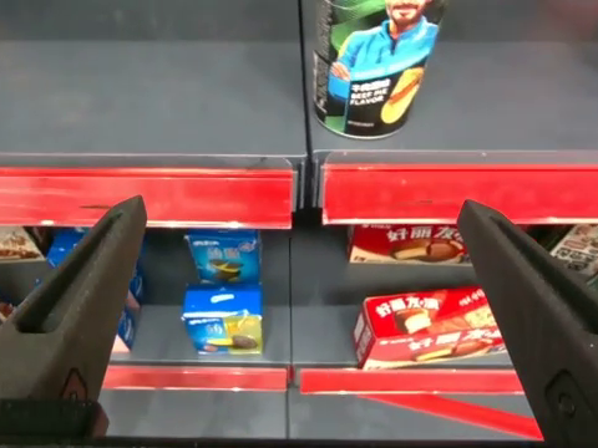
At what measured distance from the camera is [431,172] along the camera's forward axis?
0.882ft

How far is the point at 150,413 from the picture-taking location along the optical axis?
791 mm

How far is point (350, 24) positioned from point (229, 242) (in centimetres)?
38.1

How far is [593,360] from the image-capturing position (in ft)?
0.247

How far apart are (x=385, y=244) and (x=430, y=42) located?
437mm

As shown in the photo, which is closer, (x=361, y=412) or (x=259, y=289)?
(x=259, y=289)

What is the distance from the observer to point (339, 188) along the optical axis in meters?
0.271

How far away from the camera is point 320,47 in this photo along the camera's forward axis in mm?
245

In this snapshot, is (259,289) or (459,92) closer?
(459,92)

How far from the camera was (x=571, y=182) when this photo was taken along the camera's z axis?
10.83 inches

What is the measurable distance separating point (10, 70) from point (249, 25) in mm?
197

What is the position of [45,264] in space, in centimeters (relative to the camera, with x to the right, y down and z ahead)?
(-40.8, 6.5, 63.6)

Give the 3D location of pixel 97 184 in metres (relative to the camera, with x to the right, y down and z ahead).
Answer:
(-0.130, -0.025, 0.257)

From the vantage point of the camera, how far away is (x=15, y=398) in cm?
6.2

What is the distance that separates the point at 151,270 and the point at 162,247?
0.046m

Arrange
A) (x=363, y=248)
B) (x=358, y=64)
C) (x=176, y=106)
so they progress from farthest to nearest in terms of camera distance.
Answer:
(x=363, y=248), (x=176, y=106), (x=358, y=64)

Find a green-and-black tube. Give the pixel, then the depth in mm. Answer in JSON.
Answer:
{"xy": [374, 62], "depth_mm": 234}

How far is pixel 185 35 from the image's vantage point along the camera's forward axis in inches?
13.52
